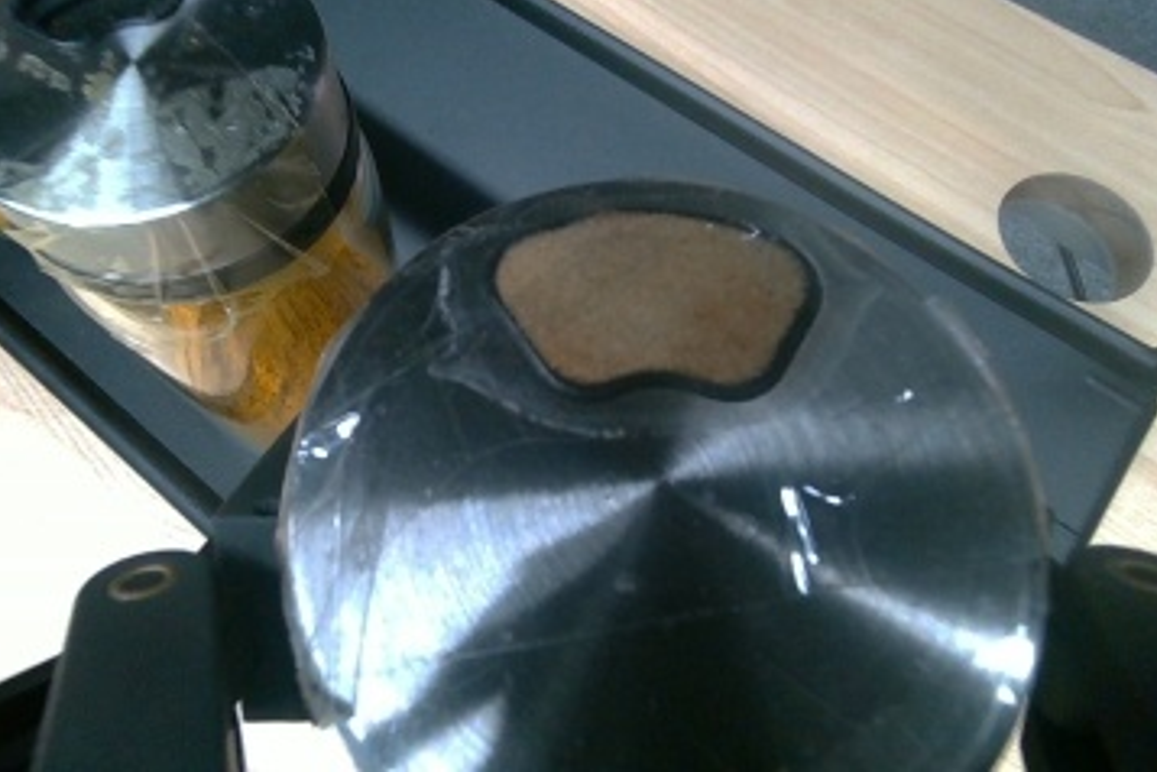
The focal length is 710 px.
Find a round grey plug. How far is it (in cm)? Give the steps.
Position in the image: (1074, 238)
Edges: (1002, 201), (1149, 275)
Size in pixels = √((1149 - 1002)² + (275 - 201)²) = 165 px
Physical size ≈ 5.3 cm
Depth = focal length × physical size / size in pixels = 710 × 5.3 / 165 = 22.8 cm
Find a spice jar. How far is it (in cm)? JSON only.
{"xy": [666, 481], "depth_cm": 6.7}
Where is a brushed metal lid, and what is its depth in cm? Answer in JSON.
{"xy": [682, 543], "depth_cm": 6.5}
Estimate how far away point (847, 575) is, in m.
0.064
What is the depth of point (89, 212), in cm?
9.8
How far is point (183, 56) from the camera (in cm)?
10.8
